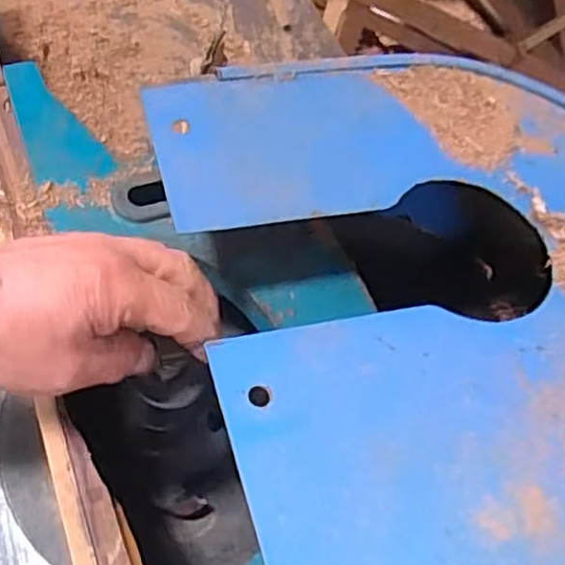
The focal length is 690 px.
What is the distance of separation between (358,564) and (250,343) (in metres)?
0.101

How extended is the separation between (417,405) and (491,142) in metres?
0.184

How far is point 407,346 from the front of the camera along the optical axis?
1.193 feet

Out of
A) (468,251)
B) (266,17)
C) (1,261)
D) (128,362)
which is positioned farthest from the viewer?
(266,17)

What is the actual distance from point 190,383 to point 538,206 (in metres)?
0.219

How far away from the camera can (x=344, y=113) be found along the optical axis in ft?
1.407

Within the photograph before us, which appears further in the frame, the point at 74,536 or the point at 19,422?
the point at 19,422

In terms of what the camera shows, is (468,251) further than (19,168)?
Yes

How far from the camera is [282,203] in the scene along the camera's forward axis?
1.269ft

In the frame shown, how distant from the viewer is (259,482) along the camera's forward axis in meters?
0.313

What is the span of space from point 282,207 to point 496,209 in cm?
27.3

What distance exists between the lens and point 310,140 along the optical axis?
0.411 meters

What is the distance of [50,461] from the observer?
36.8 cm

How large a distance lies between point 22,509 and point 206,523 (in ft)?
0.389

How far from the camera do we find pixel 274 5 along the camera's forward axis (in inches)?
28.38

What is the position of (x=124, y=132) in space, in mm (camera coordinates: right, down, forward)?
(-141, -135, 597)

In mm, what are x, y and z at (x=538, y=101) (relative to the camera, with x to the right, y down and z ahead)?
(157, -117, 473)

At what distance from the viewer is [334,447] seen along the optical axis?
329 millimetres

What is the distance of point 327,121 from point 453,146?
76 millimetres

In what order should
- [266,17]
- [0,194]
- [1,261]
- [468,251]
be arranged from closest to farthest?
[1,261], [0,194], [468,251], [266,17]

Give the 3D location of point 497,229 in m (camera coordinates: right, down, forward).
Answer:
(0.165, -0.047, 0.605)

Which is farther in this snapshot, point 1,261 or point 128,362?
point 128,362

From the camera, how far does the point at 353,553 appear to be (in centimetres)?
30.9
